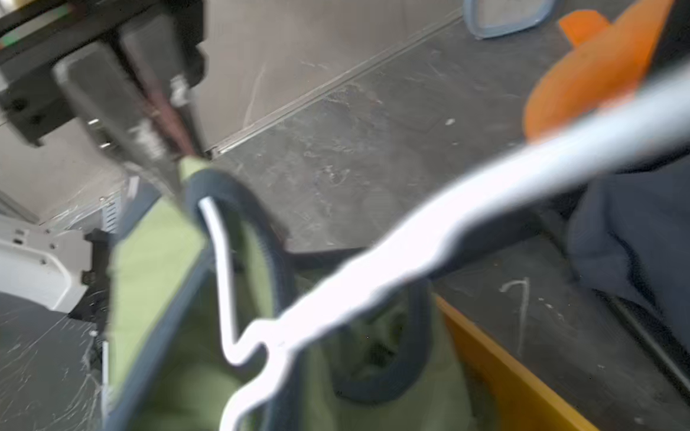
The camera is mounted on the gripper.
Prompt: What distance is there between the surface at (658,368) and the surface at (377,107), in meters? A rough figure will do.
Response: ~0.37 m

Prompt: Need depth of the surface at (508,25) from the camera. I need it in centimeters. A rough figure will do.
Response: ~57 cm

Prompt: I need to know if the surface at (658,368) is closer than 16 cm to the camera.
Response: No

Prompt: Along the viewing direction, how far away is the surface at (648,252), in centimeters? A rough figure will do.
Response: ~36 cm

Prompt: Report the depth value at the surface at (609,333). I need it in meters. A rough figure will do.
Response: ~0.38 m

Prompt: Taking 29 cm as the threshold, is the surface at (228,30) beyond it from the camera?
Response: Yes

